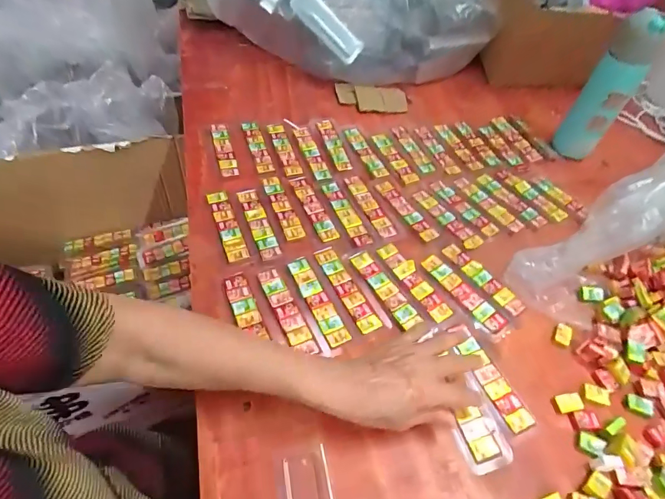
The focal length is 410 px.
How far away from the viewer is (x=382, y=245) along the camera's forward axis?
0.53m

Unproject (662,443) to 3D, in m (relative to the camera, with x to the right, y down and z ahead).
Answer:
(0.327, 0.192, 0.403)

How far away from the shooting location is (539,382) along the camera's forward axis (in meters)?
0.44

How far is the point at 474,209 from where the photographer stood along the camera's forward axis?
1.906 feet

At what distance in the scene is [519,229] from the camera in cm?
57.2

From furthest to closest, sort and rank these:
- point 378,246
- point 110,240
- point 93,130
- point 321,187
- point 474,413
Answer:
point 93,130
point 110,240
point 321,187
point 378,246
point 474,413

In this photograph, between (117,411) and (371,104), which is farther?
(371,104)

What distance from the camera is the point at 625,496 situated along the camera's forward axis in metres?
0.37

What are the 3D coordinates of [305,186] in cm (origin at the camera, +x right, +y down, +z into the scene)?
(-3.8, -9.0, 58.1)

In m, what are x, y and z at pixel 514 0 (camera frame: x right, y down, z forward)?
(0.321, -0.439, 0.717)

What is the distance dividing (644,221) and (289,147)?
47.5 centimetres

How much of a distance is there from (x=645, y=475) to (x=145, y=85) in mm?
1198

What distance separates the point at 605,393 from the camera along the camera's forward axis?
43.2 cm

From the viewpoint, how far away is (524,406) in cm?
41.6

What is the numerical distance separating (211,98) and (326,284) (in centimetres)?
46.1

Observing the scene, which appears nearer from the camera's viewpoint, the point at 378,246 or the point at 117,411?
the point at 378,246

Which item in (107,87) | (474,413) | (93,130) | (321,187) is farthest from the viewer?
(107,87)

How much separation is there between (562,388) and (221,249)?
41.8 cm

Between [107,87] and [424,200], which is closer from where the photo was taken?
[424,200]

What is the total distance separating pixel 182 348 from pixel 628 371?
1.508 feet

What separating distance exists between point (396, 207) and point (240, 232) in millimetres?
219

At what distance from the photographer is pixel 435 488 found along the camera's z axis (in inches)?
14.39

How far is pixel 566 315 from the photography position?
490 mm
